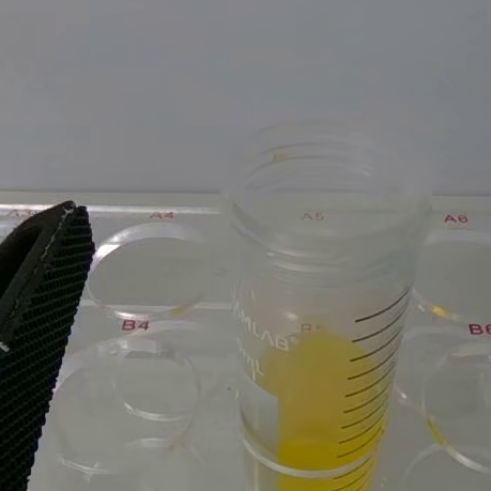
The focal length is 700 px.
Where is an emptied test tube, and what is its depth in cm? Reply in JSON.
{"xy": [325, 316], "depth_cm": 10.3}
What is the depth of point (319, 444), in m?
0.121
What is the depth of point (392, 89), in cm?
26.5
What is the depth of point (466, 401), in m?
0.190
